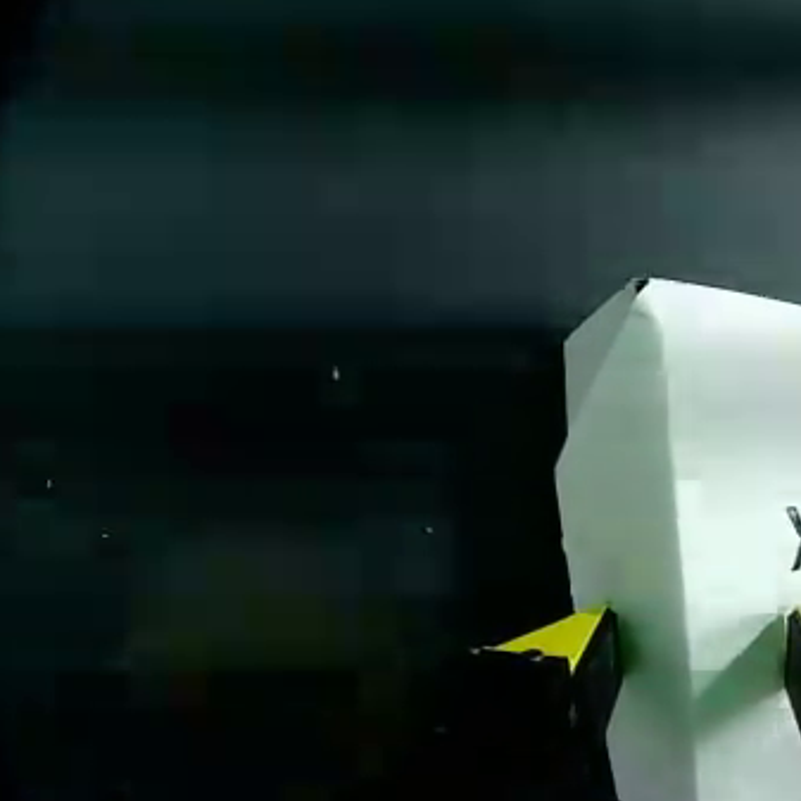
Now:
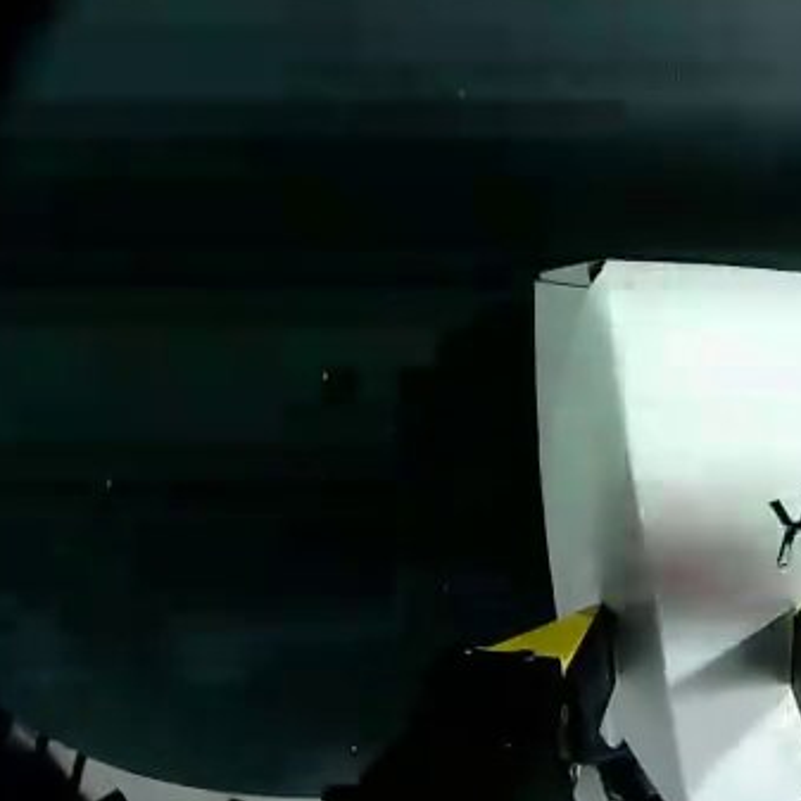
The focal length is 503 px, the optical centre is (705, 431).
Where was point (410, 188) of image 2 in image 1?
[422, 210]
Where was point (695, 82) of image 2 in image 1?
[678, 147]
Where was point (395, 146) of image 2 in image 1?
[410, 170]
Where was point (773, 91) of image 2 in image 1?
[743, 160]
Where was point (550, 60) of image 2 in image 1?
[553, 117]
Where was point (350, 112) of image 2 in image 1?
[367, 136]
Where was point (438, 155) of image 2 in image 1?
[451, 184]
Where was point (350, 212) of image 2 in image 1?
[359, 225]
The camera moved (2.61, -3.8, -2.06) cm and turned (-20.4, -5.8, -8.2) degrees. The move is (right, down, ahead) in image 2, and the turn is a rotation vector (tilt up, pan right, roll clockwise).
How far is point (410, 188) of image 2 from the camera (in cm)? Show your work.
In image 1: (422, 210)
Lens distortion: too large to triangulate
Depth by eye ≈ 10.8 cm
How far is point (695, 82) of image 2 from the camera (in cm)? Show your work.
In image 1: (678, 147)
Lens distortion: too large to triangulate
Depth by eye ≈ 13.6 cm
